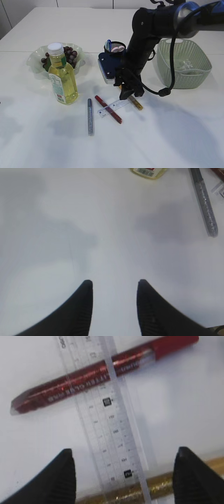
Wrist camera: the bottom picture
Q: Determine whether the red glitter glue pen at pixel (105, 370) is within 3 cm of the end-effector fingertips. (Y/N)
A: N
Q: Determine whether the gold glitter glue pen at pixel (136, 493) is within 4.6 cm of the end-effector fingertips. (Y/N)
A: N
